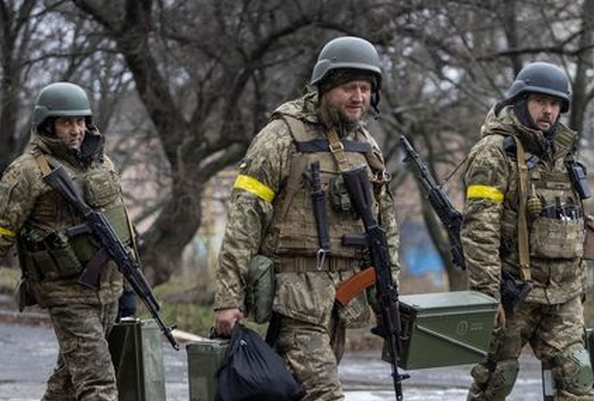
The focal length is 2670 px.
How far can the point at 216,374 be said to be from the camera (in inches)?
474

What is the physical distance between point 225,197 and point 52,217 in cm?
3345

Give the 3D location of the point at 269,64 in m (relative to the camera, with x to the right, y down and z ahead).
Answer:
(-0.35, -1.74, 33.99)

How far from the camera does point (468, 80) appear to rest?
37776 mm

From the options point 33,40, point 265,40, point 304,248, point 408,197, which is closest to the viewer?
point 304,248

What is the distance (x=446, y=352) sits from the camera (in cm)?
1308

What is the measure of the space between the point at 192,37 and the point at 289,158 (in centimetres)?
2237

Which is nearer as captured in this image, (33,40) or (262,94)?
(262,94)

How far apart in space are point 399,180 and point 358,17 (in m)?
21.0

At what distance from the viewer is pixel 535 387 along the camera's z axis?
24651 millimetres

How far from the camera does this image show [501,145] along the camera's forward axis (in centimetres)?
1417

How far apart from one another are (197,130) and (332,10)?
331 centimetres

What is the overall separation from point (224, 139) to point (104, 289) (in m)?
21.0

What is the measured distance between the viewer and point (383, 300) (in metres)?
12.6

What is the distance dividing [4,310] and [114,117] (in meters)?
22.0

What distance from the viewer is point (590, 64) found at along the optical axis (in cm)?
3560

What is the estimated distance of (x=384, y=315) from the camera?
12.7 meters

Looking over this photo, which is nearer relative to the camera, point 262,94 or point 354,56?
point 354,56

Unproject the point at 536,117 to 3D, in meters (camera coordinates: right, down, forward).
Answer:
(1.28, -0.44, 14.25)

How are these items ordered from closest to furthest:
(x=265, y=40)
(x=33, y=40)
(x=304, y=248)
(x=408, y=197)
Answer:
(x=304, y=248)
(x=265, y=40)
(x=33, y=40)
(x=408, y=197)

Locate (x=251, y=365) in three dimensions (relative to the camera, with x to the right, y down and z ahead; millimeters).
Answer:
(-202, 726, 11774)

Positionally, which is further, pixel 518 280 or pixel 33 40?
pixel 33 40

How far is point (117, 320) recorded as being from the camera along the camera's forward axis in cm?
1457
